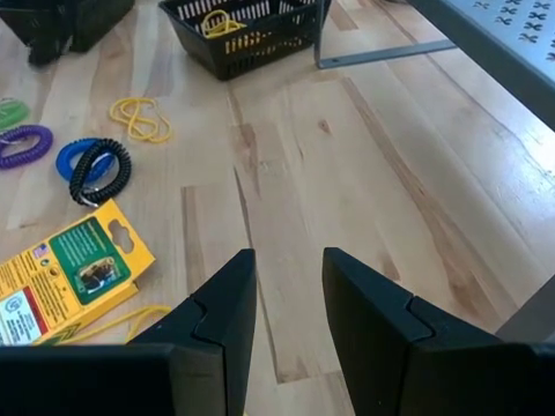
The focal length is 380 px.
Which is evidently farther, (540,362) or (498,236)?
(498,236)

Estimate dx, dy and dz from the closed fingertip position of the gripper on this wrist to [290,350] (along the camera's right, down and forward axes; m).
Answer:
(0.001, 0.061, 0.098)

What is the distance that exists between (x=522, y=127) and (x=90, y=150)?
35.0 centimetres

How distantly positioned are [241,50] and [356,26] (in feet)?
0.551

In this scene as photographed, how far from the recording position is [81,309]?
0.704 ft

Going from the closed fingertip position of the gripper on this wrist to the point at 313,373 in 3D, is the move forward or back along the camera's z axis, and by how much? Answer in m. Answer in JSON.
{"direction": "forward", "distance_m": 0.090}

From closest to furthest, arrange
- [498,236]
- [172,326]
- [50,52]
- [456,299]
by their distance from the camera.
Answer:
[172,326], [456,299], [498,236], [50,52]

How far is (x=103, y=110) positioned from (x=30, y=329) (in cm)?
22.4

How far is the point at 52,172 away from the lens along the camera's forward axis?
0.303 m

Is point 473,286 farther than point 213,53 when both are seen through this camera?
No

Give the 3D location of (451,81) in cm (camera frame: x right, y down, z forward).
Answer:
(16.7, -12.2, 36.7)

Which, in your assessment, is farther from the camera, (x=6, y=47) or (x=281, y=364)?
(x=6, y=47)

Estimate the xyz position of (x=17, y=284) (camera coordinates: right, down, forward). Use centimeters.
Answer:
(-16.1, 4.8, 22.5)

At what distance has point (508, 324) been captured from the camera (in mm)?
178

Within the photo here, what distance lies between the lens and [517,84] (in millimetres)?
144

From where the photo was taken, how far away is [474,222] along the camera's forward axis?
0.260 metres

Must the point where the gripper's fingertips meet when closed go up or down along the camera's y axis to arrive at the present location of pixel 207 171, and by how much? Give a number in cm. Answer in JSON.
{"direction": "up", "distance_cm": 4.7}

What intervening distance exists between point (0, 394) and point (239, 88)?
1.198 feet

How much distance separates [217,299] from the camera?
7.3 centimetres

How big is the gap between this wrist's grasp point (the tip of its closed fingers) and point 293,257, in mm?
138

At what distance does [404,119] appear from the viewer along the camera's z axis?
0.333m

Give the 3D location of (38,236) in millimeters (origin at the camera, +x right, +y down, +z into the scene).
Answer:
(-171, 20, 262)

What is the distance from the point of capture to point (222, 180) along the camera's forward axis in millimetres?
292

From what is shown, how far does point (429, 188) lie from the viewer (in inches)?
11.05

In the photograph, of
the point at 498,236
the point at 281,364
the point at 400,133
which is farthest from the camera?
the point at 400,133

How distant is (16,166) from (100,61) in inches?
6.73

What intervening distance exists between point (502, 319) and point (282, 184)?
6.45 inches
